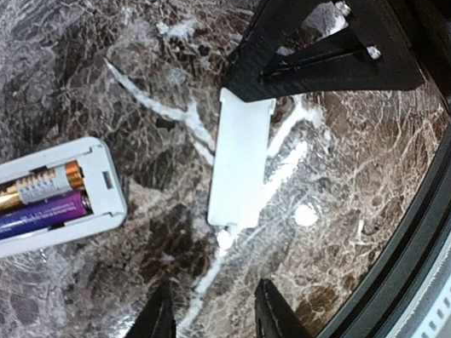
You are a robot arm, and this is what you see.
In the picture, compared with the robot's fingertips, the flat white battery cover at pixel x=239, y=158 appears higher.
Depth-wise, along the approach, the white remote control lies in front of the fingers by 14 millimetres.
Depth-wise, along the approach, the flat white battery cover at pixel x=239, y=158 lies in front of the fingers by 55 millimetres.
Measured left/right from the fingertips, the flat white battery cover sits 11 millimetres to the right.
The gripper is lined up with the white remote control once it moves 72 millimetres to the left and 24 millimetres up.
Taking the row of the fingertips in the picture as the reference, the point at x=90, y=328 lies below it.
